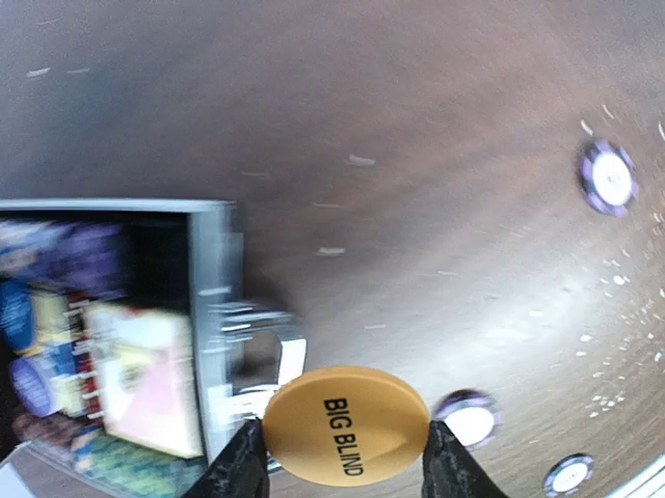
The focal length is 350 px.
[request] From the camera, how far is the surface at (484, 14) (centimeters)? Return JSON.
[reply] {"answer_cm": 14.9}
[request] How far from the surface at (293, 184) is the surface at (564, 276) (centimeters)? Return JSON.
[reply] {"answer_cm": 15.4}
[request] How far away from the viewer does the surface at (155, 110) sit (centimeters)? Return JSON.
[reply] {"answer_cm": 17.2}
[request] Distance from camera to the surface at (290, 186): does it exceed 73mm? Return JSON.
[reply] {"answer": true}
